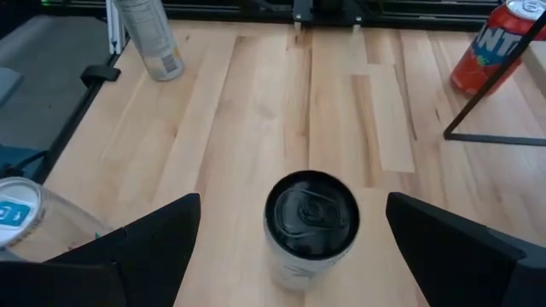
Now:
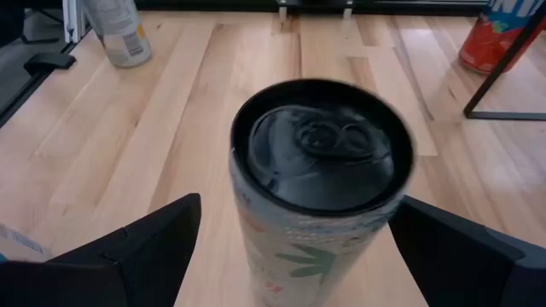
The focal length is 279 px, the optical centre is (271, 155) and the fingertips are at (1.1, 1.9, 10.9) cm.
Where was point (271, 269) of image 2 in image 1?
[281, 270]
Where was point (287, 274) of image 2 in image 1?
[290, 274]
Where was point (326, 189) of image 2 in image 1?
[311, 243]
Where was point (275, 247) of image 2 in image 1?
[283, 263]
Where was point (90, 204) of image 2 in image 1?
[147, 201]
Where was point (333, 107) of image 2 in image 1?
[322, 192]
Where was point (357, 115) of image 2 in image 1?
[334, 198]
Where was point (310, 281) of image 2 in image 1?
[303, 279]
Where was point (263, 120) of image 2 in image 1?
[283, 195]
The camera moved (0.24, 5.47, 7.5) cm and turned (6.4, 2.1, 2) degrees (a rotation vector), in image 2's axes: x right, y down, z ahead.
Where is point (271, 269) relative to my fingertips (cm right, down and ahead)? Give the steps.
In image 1: (281, 270)
Lens distortion: small
With the camera's turn undone = (281, 270) rotated by (-6.4, -2.1, -2) degrees = (276, 308)
Shift in y = 308 - 269 = 39 px
Pixels from centre = 308 - 155 = 153 px
Depth = (focal length · move down - pixels from centre · move ahead) / shift = (279 · 5.47 - 153 · 7.5) / 39 = (1526.13 - 1147.5) / 39 = 378.63 / 39 = 9.7 cm
Right of the camera = (x - centre x) · depth / focal length = (271 - 271) · 9.7 / 279 = 0.0 cm
Down from the camera = (y - centre y) · depth / focal length = (269 - 155) · 9.7 / 279 = 4.0 cm
Offset = (right, down, depth) - fingertips = (0.0, 4.0, 9.7) - (1.1, 1.9, 10.9) = (-1.1, 2.1, -1.2) cm
If I closed now, would that point be between the fingertips? maybe
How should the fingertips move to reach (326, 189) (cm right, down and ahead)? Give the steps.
In image 1: (311, 243)
Lens distortion: small
With the camera's turn undone = (311, 243) rotated by (-6.4, -2.1, -2) degrees = (306, 277)
Shift in y = 277 - 189 = 88 px
Pixels from centre = 277 - 155 = 122 px
Depth = (focal length · move down - pixels from centre · move ahead) / shift = (279 · 5.47 - 122 · 7.5) / 88 = (1526.13 - 915) / 88 = 611.13 / 88 = 6.9 cm
Right of the camera = (x - centre x) · depth / focal length = (326 - 271) · 6.9 / 279 = 1.4 cm
Down from the camera = (y - centre y) · depth / focal length = (189 - 155) · 6.9 / 279 = 0.8 cm
Offset = (right, down, depth) - fingertips = (1.4, 0.8, 6.9) - (1.1, 1.9, 10.9) = (0.3, -1.1, -4.0) cm
If I closed now, would that point be between the fingertips? no
